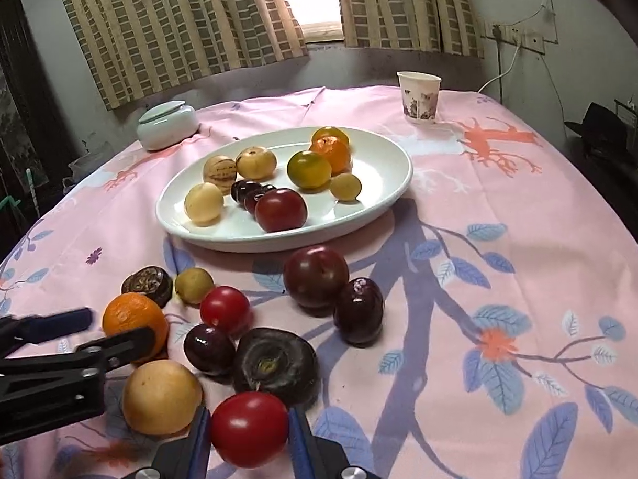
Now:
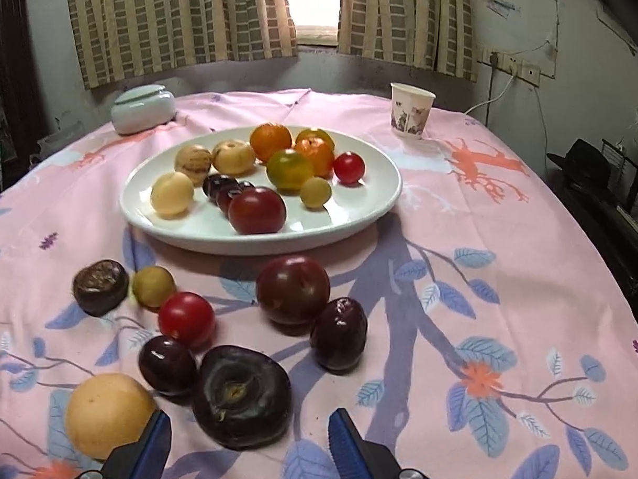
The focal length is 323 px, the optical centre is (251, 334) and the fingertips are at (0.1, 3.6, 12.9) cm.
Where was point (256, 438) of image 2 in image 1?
[288, 404]
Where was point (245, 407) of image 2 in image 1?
[276, 378]
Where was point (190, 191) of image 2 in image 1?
[220, 199]
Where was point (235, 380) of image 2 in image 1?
[268, 356]
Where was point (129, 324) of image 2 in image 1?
[175, 319]
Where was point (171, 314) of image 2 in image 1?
[211, 305]
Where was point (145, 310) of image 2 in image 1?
[188, 307]
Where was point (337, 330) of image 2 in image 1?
[355, 307]
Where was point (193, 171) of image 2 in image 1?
[220, 180]
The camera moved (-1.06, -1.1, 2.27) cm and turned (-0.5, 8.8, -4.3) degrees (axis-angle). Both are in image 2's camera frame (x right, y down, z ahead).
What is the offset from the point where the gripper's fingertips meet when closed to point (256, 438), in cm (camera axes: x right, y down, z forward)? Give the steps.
In image 1: (288, 404)
Lens distortion: small
Corrected for the turn = (288, 404) rotated by (0.5, -8.8, 4.3) degrees = (233, 401)
Disparity in y = 401 - 438 = -37 px
Pixels from centre = 401 - 334 = 67 px
Depth = (focal length · move down - pixels from centre · move ahead) / disparity = (323 · (-1.1) - 67 · 2.27) / (-37) = (-355.3 - 152.09) / (-37) = -507.39 / (-37) = 13.7 cm
Right of the camera ≈ 0.2 cm
Down from the camera ≈ 4.6 cm
From the fingertips = (right, down, depth) - fingertips = (0.2, 4.6, 13.7) - (0.1, 3.6, 12.9) = (0.1, 1.0, 0.8) cm
Would closing now pinch that exact spot? maybe
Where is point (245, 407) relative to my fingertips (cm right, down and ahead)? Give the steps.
In image 1: (276, 378)
Lens distortion: small
Corrected for the turn = (276, 378) rotated by (0.5, -8.8, 4.3) degrees = (223, 375)
Disparity in y = 375 - 407 = -32 px
Pixels from centre = 375 - 334 = 41 px
Depth = (focal length · move down - pixels from centre · move ahead) / disparity = (323 · (-1.1) - 41 · 2.27) / (-32) = (-355.3 - 93.07) / (-32) = -448.37 / (-32) = 14.0 cm
Right of the camera = (x - centre x) · depth / focal length = (245 - 251) · 14.0 / 323 = -0.3 cm
Down from the camera = (y - centre y) · depth / focal length = (407 - 334) · 14.0 / 323 = 3.2 cm
From the fingertips = (right, down, depth) - fingertips = (-0.3, 3.2, 14.0) - (0.1, 3.6, 12.9) = (-0.4, -0.4, 1.1) cm
Would closing now pinch that exact spot? maybe
